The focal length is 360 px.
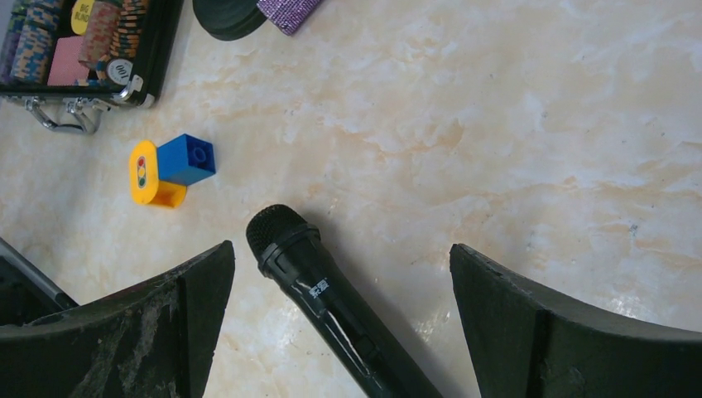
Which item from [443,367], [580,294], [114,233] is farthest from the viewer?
[114,233]

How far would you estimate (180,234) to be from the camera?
342 millimetres

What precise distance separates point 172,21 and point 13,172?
1.104 feet

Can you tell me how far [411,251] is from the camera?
24.6cm

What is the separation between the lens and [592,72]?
0.711 ft

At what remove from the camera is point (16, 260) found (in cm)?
45.0

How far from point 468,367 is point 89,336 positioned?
0.692ft

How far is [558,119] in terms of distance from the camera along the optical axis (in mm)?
221

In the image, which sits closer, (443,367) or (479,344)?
(479,344)

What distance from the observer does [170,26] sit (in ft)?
1.260

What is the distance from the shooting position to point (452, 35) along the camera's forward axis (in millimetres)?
258

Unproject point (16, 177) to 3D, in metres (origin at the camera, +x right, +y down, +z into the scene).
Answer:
(-0.462, -0.033, 0.489)

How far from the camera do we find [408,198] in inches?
9.95

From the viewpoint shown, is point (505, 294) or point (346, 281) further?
point (346, 281)

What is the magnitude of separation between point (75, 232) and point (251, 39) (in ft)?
0.998

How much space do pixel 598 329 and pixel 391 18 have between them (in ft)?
0.900

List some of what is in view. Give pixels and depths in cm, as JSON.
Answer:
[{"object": "orange-and-blue block", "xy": [170, 170], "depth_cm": 31.5}, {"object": "poker chips", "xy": [99, 33], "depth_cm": 37.8}, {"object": "worktop", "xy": [513, 124], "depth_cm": 23.1}, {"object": "black mic", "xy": [331, 307], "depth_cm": 22.2}]

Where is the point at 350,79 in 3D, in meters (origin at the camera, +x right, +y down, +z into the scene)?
(-0.001, -0.098, 0.289)
